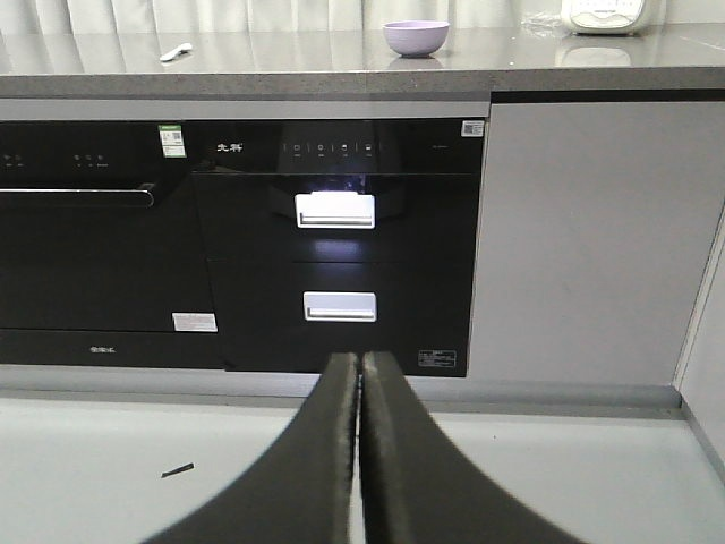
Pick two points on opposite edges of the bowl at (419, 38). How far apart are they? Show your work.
Real size ≈ 11.2 cm
Opposite edges: (386, 38), (444, 38)
Size in the image = 444 − 386 = 58 px
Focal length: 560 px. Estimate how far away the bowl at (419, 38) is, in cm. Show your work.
Depth = focal length × real size / size in the image = 560 × 11.2 / 58 = 108.1 cm
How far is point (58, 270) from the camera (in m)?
1.283
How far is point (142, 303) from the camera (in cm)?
131.6
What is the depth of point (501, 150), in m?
1.076
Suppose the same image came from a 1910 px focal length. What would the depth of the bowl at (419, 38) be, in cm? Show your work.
Depth = focal length × real size / size in the image = 1910 × 11.2 / 58 = 368.8 cm
